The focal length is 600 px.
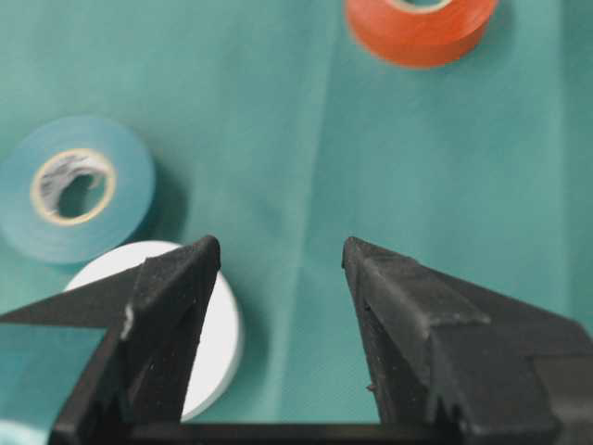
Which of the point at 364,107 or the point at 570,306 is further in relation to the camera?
the point at 364,107

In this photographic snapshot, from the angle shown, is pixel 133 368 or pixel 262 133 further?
pixel 262 133

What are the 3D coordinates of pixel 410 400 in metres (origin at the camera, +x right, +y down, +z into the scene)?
(0.022, 0.032, 0.115)

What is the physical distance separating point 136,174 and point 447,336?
0.685 feet

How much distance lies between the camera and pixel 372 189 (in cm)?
28.0

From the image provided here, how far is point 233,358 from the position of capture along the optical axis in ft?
0.805

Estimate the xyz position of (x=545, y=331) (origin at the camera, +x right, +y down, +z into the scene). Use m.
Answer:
(0.036, 0.014, 0.087)

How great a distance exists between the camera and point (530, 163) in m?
0.279

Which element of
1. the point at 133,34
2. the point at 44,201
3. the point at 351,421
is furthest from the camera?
the point at 133,34

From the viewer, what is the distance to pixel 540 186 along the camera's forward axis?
0.275 metres

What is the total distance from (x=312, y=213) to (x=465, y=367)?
0.199 metres

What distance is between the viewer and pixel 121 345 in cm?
8.9

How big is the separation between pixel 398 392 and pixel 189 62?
23.7cm

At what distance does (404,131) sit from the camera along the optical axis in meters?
0.289

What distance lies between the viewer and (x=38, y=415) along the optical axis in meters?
0.078

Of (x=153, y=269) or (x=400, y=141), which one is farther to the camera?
(x=400, y=141)

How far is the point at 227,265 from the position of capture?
27.2 centimetres

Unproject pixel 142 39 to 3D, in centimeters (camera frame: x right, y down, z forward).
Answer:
(-7.9, -10.1, 31.7)

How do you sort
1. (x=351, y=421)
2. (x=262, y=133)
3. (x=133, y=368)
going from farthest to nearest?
(x=262, y=133)
(x=351, y=421)
(x=133, y=368)

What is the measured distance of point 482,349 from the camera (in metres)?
0.083

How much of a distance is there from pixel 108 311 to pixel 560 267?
22.1 centimetres

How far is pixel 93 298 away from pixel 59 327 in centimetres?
1.4

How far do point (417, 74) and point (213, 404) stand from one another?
0.184 metres
